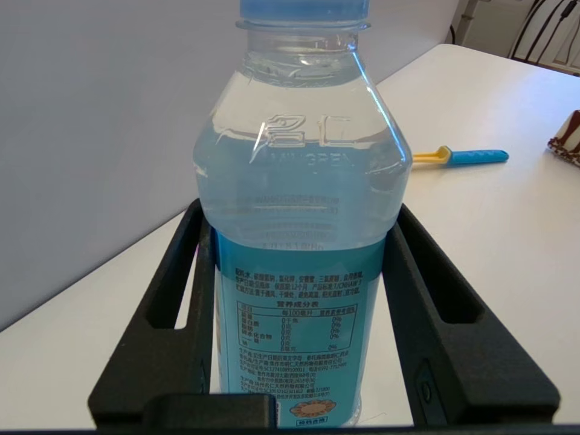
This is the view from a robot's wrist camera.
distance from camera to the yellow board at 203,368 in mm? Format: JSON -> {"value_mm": null}
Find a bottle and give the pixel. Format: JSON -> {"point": [299, 229]}
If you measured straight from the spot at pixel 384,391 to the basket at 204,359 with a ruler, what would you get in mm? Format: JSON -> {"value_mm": null}
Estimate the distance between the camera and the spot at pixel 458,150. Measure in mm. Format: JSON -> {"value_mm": 418}
